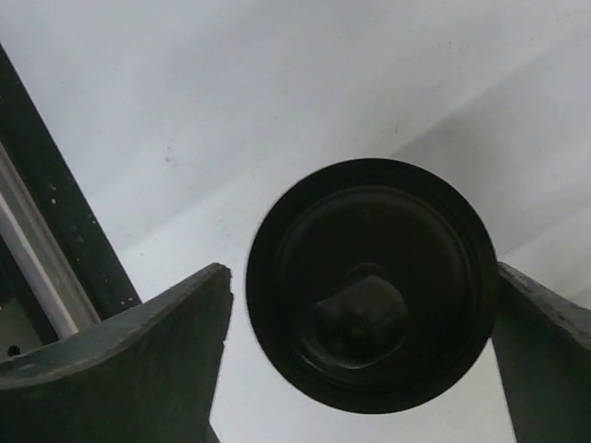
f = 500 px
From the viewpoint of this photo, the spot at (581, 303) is 20.6 cm away.
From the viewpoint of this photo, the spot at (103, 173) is 25.0 cm away.
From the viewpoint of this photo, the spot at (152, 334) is 9.7 cm away.
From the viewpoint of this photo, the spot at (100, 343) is 9.1 cm away.
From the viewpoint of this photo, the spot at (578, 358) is 8.0 cm away.
